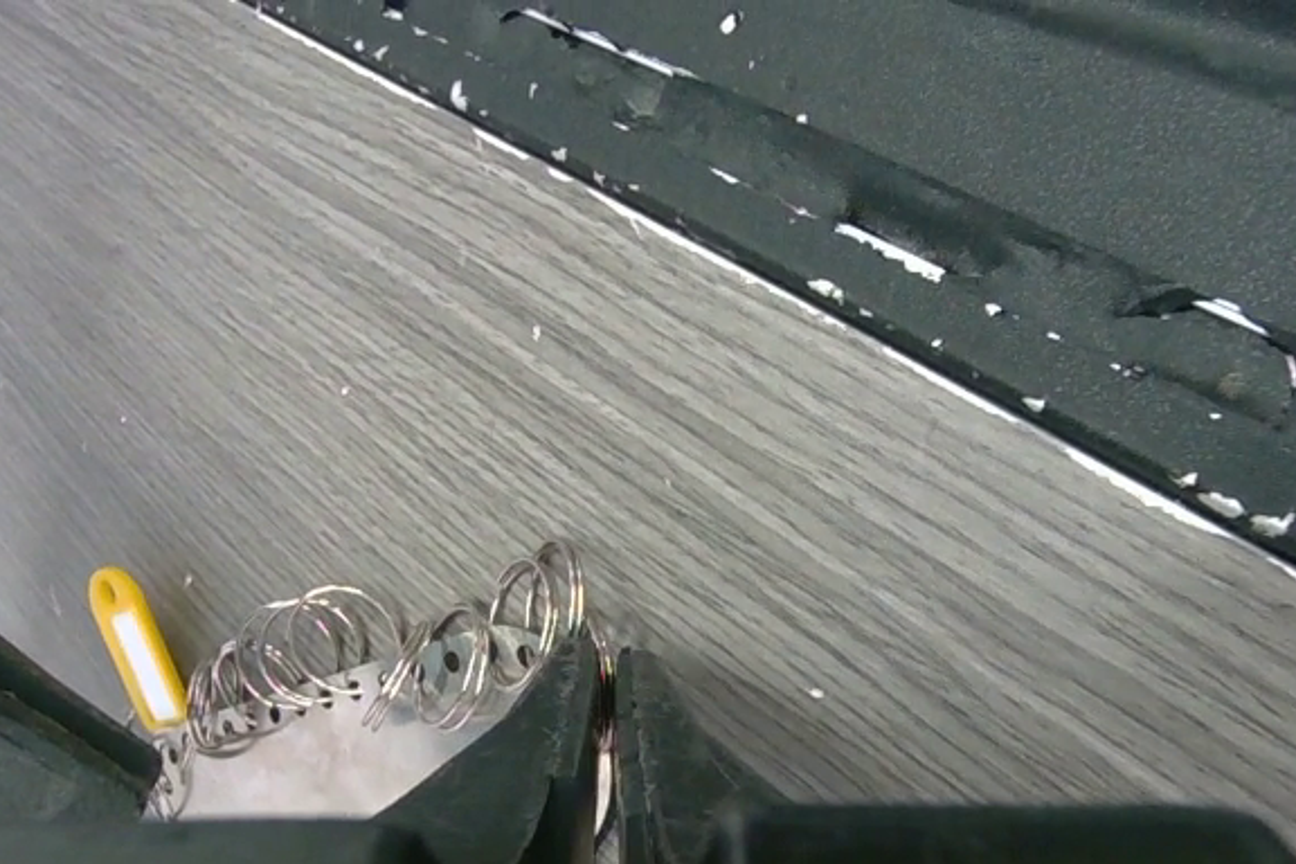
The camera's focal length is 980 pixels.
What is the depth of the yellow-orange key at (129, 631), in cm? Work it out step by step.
Real span ≈ 4.4 cm
Edges: (102, 568), (171, 726)
Span in pixels = √((171 - 102)² + (726 - 568)²) = 172 px
Distance = focal length · real span / span in pixels = 980 · 4.4 / 172 = 25.1 cm
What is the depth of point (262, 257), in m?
0.212
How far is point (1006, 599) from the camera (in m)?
0.124
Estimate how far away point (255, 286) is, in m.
0.214
